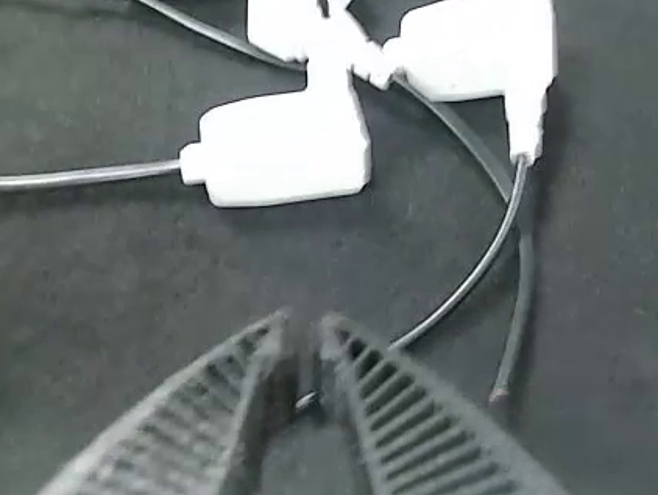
the curved black lead at pixel 485,253 → the flat white block at pixel 281,150 length ... 65 mm.
the flat white block at pixel 281,150 range from camera ... 205 mm.
camera range to the curved black lead at pixel 485,253 ... 198 mm.
lens-to-point 479,263 distance ... 198 mm.
viewer distance to point 303,442 ... 180 mm.
point 148,311 depth from viewpoint ... 198 mm.
point 535,388 z-depth ... 182 mm.
